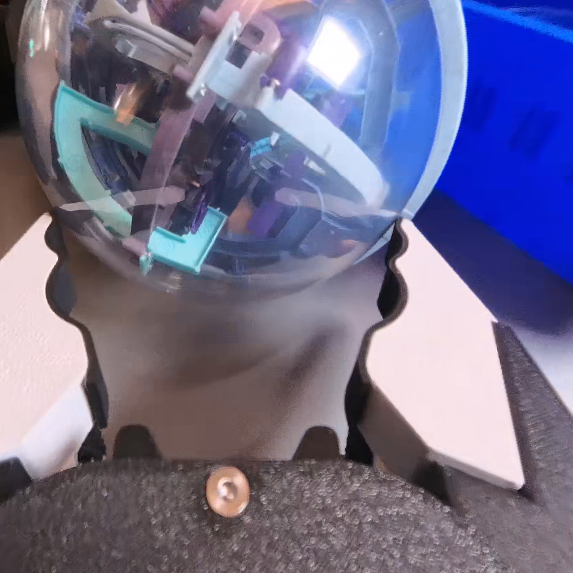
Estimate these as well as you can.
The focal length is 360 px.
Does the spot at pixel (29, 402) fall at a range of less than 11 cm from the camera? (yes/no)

yes

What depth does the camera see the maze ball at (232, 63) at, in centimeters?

8.7 cm

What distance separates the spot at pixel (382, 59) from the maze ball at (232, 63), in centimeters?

4.3 cm

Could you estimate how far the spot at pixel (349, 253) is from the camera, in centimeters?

12.8 cm

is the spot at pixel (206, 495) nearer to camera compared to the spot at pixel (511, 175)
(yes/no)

yes

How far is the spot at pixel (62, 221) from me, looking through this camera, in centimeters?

10.9 cm

